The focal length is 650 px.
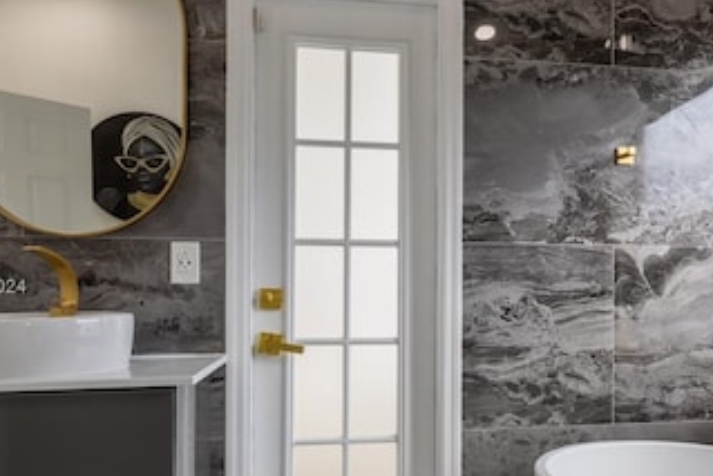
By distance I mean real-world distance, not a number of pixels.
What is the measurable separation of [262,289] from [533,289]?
86 cm

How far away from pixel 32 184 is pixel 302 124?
30.7 inches

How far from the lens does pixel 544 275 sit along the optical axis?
80.7 inches

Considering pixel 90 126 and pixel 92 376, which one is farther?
pixel 90 126

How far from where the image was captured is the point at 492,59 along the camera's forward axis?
210 centimetres

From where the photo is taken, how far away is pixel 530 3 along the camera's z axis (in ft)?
6.95

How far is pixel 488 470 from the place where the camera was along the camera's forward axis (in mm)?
2000

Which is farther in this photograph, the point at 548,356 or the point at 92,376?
the point at 548,356

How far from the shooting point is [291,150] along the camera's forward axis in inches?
83.9

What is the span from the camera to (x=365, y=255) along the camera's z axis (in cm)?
212

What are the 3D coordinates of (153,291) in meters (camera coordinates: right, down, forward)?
(-0.58, 0.16, 2.01)

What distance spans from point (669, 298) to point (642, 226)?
26cm

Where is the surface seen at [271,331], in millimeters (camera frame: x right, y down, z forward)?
(-255, 300, 2095)

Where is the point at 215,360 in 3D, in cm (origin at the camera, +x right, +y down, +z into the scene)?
(-39, 36, 193)

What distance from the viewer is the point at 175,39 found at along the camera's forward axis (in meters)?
2.06

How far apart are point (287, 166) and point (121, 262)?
0.56 meters

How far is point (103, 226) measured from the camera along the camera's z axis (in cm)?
201

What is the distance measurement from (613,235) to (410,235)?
679 millimetres

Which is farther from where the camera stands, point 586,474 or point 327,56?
point 327,56

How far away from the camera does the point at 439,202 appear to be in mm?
2057

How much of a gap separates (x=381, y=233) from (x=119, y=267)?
77cm
